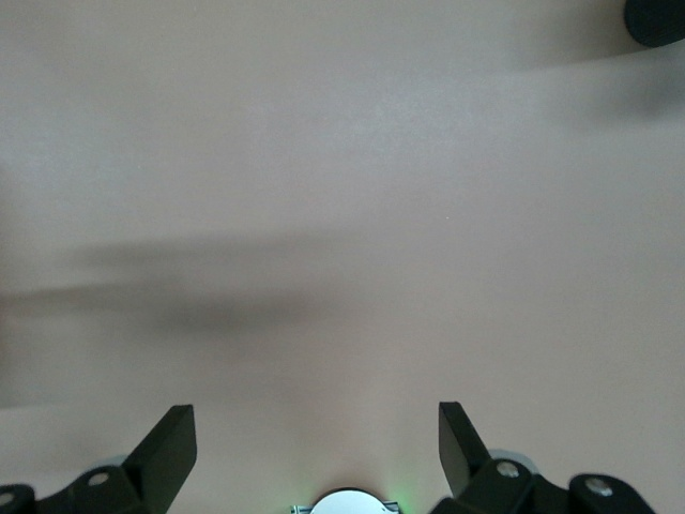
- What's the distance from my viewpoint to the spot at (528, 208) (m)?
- 0.615 metres
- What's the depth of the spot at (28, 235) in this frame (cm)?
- 62.3 centimetres
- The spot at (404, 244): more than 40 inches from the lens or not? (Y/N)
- N
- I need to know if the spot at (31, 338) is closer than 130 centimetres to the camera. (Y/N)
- Y
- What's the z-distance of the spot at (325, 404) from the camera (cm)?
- 68.5 centimetres
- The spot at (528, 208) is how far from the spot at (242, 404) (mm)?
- 549 millimetres
